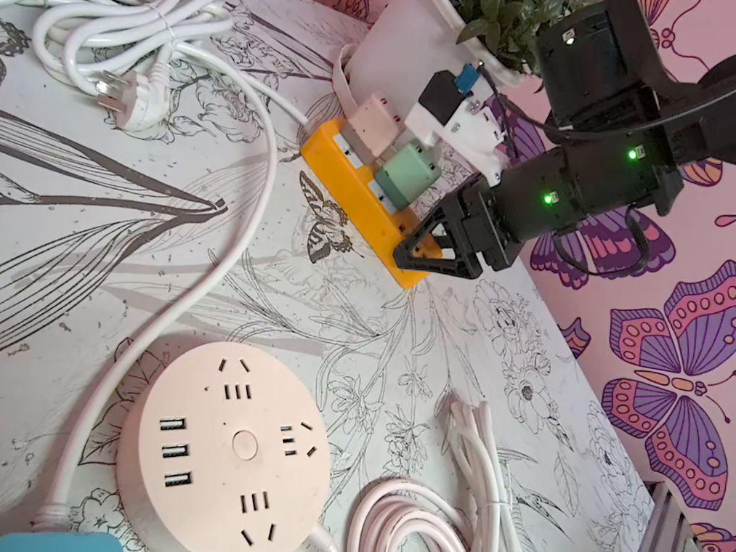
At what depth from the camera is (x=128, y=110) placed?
305 millimetres

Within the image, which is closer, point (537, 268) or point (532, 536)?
point (532, 536)

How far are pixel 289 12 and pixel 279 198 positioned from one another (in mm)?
262

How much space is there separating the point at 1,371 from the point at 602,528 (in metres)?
0.528

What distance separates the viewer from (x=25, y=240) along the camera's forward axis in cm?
24.4

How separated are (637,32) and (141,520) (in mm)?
377

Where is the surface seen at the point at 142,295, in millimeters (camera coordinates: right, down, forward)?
(-129, 11, 273)

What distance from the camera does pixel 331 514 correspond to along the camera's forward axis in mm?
289

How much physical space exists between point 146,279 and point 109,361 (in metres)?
0.053

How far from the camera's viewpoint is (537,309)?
63.1 cm

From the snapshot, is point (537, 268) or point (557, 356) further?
point (537, 268)

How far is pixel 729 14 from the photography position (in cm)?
56.7

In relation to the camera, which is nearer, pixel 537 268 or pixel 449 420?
pixel 449 420

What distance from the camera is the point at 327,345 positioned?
35.3 centimetres

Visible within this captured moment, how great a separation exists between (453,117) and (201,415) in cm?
27.2

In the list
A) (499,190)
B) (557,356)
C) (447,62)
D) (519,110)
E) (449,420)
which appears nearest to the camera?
(499,190)

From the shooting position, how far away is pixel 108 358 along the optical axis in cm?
24.5

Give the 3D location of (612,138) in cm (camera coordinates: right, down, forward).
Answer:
(15.9, -8.3, 33.2)

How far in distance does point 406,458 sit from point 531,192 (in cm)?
20.4

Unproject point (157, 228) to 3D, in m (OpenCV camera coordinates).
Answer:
(-0.132, -0.027, 0.301)

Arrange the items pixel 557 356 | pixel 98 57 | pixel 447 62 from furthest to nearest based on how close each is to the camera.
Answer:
1. pixel 557 356
2. pixel 447 62
3. pixel 98 57

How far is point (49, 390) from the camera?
8.61 inches

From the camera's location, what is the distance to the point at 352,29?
648 millimetres
